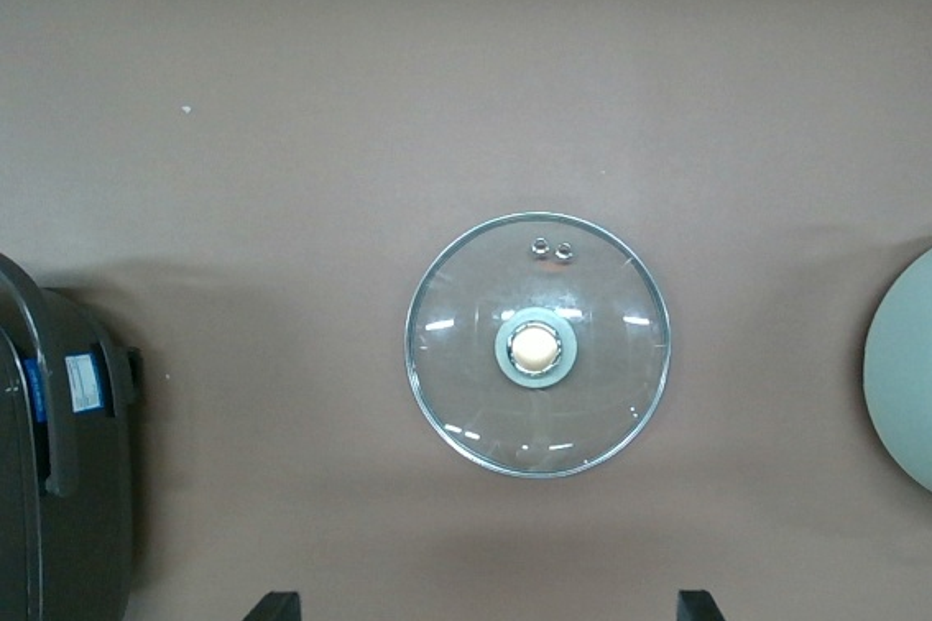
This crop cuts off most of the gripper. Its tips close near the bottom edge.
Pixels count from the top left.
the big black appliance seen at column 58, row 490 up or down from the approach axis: down
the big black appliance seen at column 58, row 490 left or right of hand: left
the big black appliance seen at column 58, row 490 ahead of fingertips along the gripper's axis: 0.293 m
